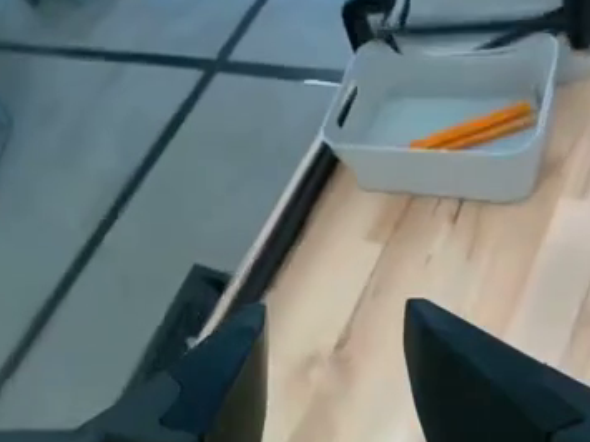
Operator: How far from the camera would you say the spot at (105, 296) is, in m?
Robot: Depth: 1.79 metres.
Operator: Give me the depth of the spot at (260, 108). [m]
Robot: The camera is 1.98 metres from the spot at (260, 108).
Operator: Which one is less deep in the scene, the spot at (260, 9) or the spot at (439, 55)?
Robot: The spot at (439, 55) is closer to the camera.
